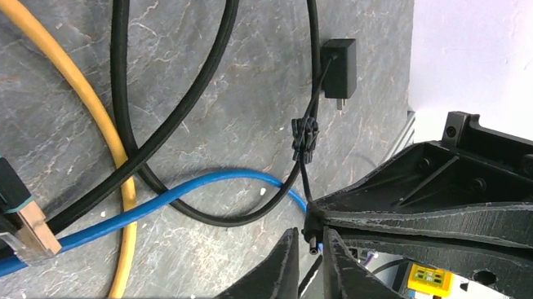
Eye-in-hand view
To line up with the plug at (339, 50), the gripper must shift right.
